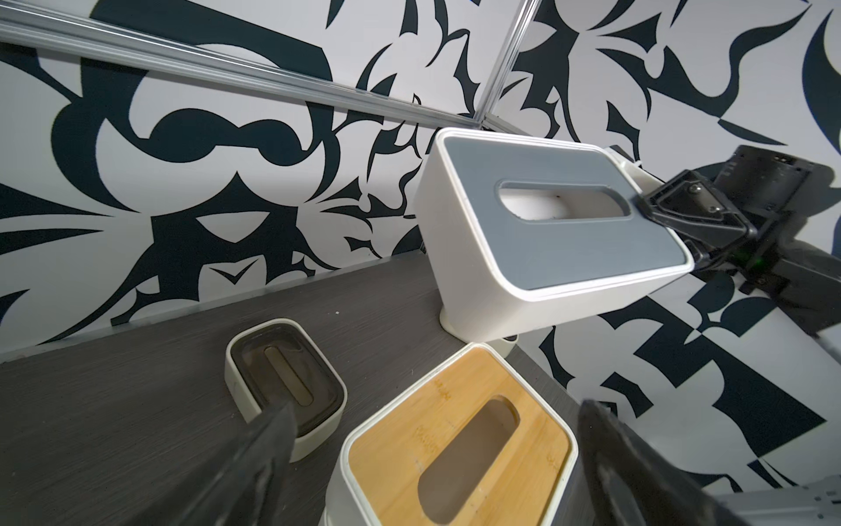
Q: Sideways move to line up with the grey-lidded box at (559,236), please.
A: right 8.2 cm
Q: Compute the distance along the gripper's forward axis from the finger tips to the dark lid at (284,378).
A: around 26.0 cm
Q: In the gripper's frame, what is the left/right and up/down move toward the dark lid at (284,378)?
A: left 22.1 cm, then down 27.7 cm
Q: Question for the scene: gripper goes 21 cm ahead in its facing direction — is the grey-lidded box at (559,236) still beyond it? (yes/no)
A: no
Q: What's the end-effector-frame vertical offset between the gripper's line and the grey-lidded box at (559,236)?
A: up 1.3 cm
